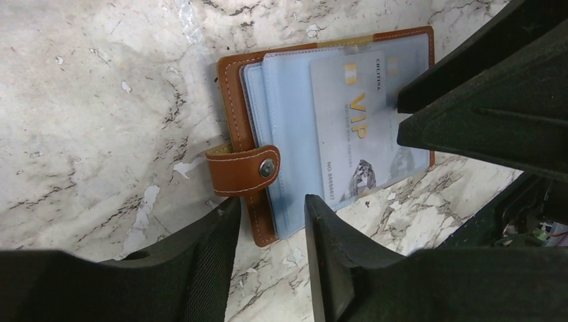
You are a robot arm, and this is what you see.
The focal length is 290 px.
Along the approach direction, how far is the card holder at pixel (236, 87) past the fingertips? 0.033m
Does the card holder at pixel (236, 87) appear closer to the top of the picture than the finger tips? yes
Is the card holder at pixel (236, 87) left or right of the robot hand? left
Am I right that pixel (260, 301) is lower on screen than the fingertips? yes
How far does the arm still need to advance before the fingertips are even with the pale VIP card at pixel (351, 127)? 0.046m
